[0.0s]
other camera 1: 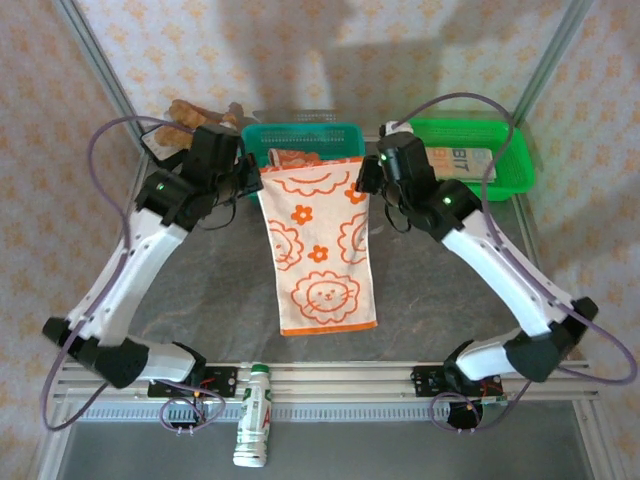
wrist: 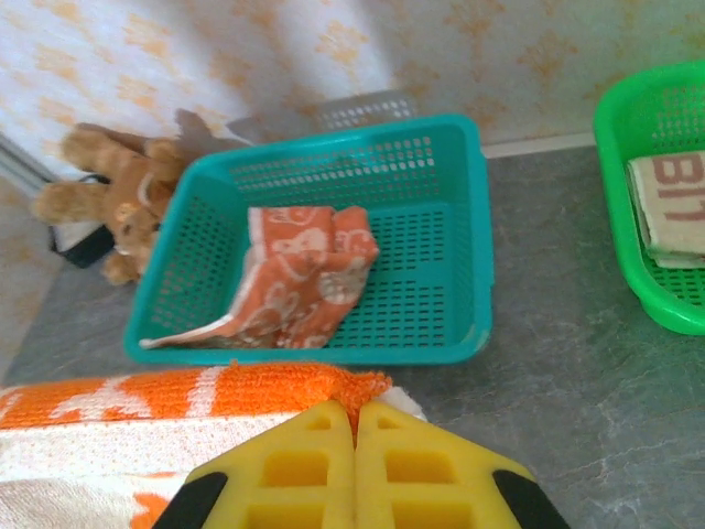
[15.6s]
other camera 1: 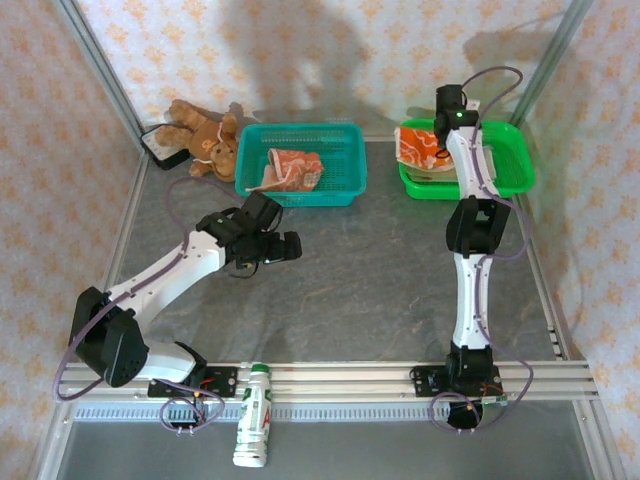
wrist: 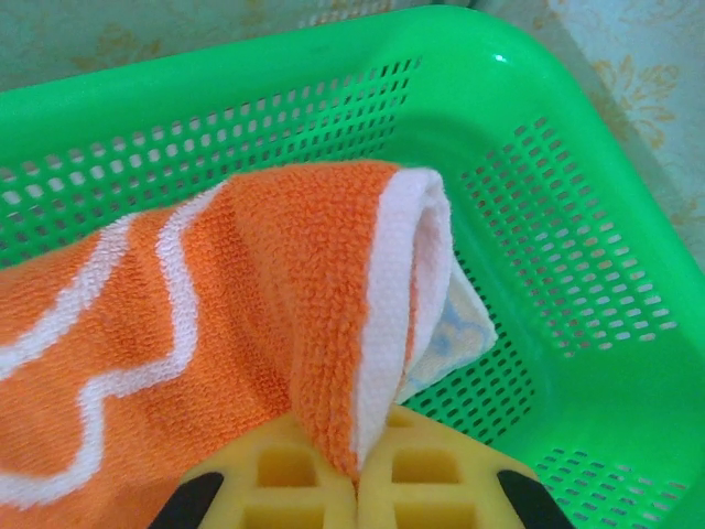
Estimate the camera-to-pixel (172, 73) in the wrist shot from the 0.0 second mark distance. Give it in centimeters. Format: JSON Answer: {"answer_cm": 52.8}
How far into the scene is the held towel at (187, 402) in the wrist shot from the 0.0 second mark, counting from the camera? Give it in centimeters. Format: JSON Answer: {"answer_cm": 10.6}
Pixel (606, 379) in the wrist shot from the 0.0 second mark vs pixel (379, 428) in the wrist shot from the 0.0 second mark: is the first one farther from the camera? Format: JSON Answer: {"answer": true}
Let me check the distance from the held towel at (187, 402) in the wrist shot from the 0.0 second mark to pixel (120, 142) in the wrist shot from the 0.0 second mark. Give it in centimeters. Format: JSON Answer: {"answer_cm": 64.0}
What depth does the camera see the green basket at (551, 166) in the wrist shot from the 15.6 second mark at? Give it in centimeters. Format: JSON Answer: {"answer_cm": 23.3}
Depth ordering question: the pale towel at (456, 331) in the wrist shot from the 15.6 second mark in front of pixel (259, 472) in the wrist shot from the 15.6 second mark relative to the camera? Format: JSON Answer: {"answer": false}
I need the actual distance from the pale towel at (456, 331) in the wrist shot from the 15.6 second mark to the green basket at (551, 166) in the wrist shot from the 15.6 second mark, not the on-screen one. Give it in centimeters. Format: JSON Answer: {"answer_cm": 10.3}
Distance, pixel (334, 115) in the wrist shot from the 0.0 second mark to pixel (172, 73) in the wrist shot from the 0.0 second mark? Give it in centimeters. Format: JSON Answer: {"answer_cm": 20.6}
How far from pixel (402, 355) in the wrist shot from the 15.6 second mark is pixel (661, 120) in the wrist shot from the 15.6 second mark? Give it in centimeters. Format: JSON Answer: {"answer_cm": 23.8}
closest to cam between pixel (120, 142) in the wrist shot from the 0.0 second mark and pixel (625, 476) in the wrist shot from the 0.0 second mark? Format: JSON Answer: {"answer": "pixel (625, 476) in the wrist shot from the 0.0 second mark"}
